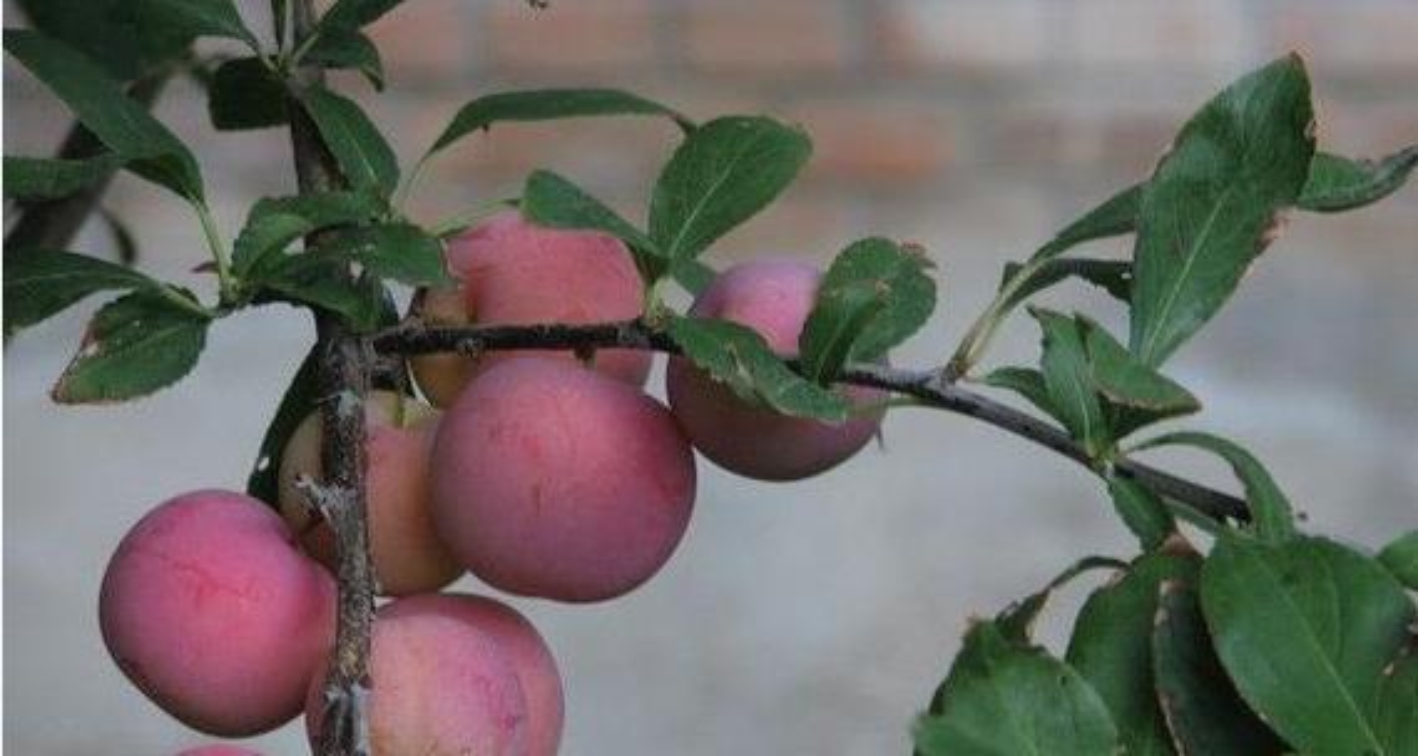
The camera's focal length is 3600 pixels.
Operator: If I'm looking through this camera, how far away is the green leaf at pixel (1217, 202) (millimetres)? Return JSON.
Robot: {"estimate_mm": 599}
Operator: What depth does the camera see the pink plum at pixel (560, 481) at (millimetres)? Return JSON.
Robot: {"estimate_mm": 610}
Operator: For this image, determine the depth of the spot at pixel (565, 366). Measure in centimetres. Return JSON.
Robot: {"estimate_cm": 61.9}
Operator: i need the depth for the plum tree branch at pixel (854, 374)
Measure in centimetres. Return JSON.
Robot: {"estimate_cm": 59.5}
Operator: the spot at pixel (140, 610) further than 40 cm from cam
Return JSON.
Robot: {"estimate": true}
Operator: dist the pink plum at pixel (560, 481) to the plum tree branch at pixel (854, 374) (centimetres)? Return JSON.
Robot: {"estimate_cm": 5.5}
